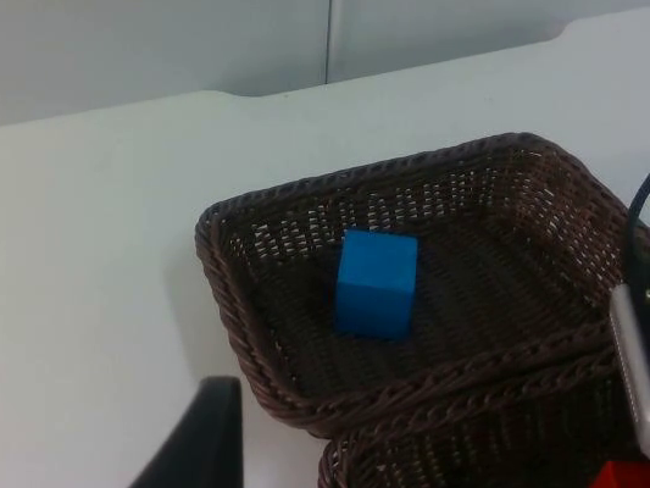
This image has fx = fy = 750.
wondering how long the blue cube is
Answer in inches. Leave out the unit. 2.7
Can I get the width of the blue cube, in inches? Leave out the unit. 1.9
